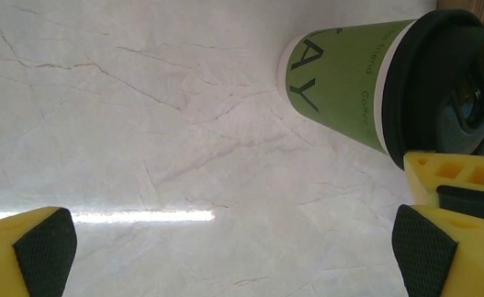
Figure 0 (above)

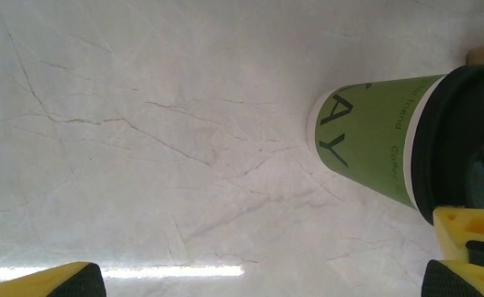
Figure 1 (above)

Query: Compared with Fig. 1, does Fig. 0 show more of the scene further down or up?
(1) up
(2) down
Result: 2
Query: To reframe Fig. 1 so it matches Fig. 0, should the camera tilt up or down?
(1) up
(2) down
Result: 2
